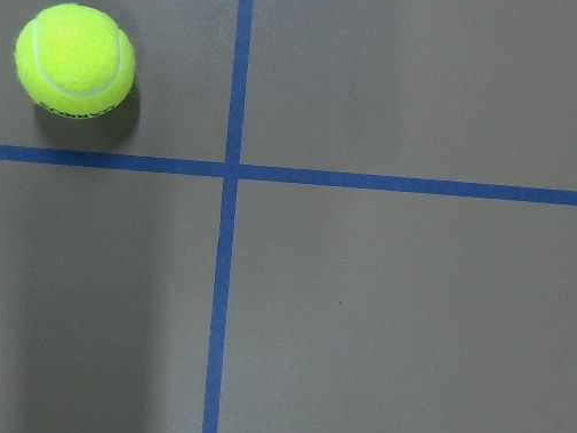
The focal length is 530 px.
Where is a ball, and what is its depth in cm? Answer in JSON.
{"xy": [75, 57], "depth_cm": 29.5}
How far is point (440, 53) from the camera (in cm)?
37.2
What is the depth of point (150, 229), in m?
0.356
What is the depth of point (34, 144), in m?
0.354
